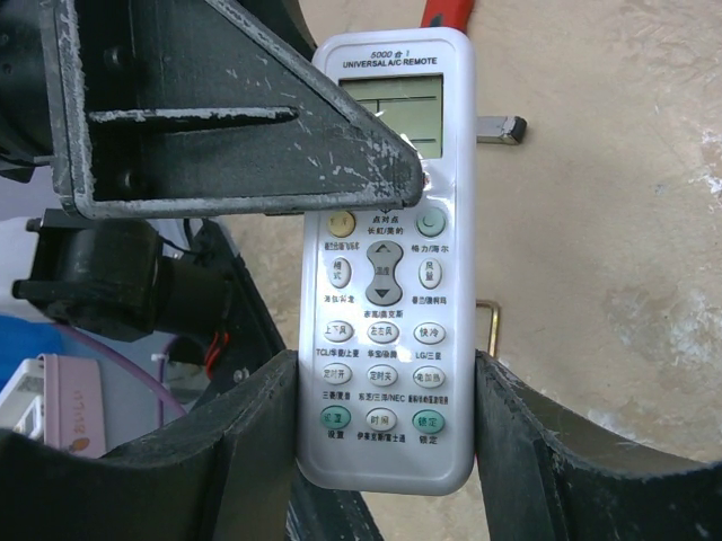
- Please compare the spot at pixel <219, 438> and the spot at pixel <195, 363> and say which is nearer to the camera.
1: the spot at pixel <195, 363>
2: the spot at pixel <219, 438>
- 2
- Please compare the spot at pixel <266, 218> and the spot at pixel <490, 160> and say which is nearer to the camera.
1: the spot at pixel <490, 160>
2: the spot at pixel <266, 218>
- 1
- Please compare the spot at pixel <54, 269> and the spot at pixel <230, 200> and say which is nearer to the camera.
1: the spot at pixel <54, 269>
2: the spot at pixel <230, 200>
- 2
